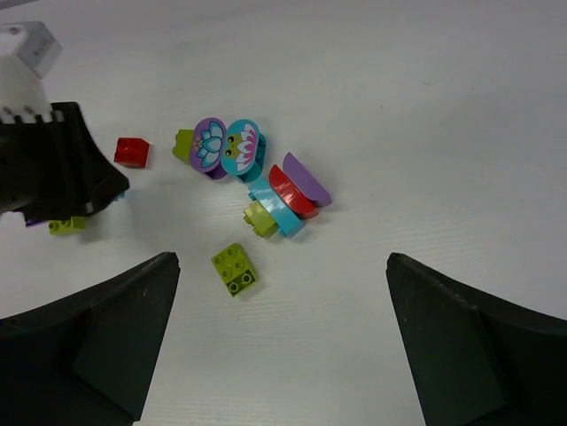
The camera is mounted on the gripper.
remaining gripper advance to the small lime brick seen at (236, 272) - 104 millimeters
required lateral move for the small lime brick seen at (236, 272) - left
